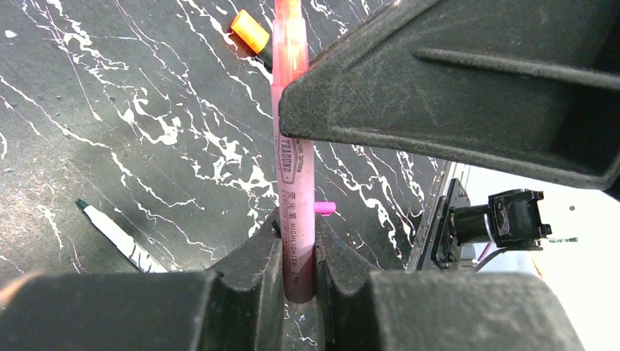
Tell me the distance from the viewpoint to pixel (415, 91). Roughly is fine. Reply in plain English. That's 0.07 metres.
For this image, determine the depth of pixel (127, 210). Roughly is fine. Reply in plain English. Depth: 0.21 metres.
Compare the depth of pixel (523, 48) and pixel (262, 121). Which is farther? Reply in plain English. That's pixel (262, 121).
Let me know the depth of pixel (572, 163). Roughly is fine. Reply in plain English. Approximately 0.08 metres.
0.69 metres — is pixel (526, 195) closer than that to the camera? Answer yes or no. yes
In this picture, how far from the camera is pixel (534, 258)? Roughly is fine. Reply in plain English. Approximately 0.87 metres.
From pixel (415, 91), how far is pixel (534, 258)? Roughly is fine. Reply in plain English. My estimate is 1.04 metres.
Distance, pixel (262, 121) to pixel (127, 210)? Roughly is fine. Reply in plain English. About 0.14 metres, straight-line.
